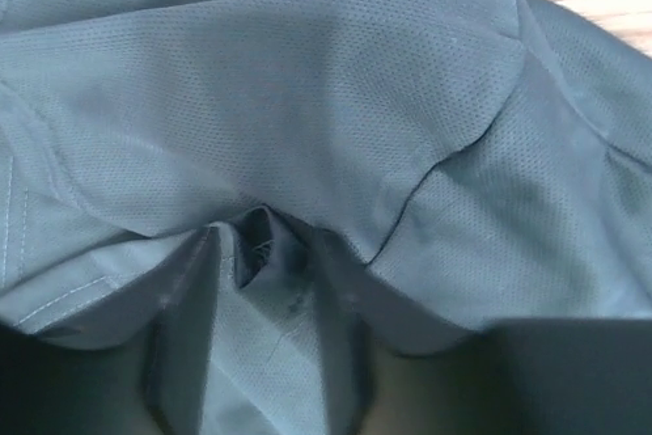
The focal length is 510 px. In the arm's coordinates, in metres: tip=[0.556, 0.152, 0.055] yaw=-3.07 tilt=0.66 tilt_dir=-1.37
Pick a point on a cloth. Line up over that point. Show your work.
Cloth: at (126, 79)
Going straight down, the gripper lands at: (265, 228)
Gap right in the picture ≈ -0.041 m
Gap up in the picture ≈ 0.045 m
Picture right, in the arm's axes = (cos(yaw), sin(yaw)) = (cos(-3.07), sin(-3.07)) = (-0.997, -0.072)
Picture up, in the arm's axes = (-sin(yaw), cos(yaw)) = (0.072, -0.997)
Move = gap right * picture right + gap up * picture up = -0.041 * (-0.997, -0.072) + 0.045 * (0.072, -0.997) = (0.044, -0.042) m
Target = tip + move = (0.556, 0.152) + (0.044, -0.042) = (0.600, 0.110) m
Distance to move = sqrt(0.044^2 + (-0.042)^2) = 0.061 m
Lined up to begin with (within 0.02 m)? 0.061 >= 0.02, so no
